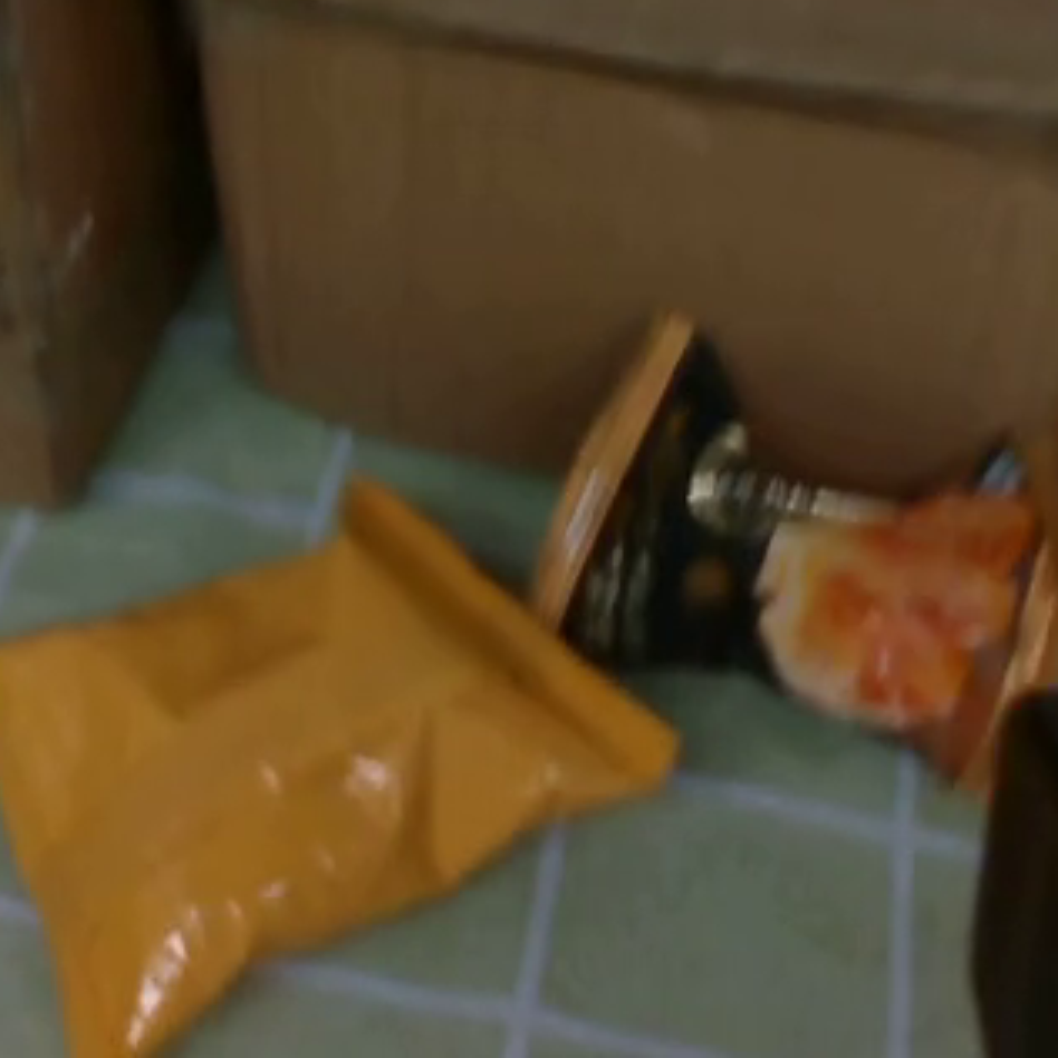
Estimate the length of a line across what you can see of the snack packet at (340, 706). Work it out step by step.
Physical size: about 8.0 cm
Edges: (26, 872), (523, 610)
Size in pixels = sqrt((523 - 26)^2 + (872 - 610)^2) = 562 px
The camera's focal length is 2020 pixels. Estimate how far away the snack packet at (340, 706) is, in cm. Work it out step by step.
Distance from the camera = focal length * physical size / size in pixels = 2020 * 8.0 / 562 = 28.8 cm
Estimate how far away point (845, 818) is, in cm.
30.0
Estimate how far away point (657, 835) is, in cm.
29.8
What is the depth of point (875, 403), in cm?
30.9
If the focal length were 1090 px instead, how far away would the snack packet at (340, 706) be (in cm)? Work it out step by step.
Distance from the camera = focal length * physical size / size in pixels = 1090 * 8.0 / 562 = 15.5 cm
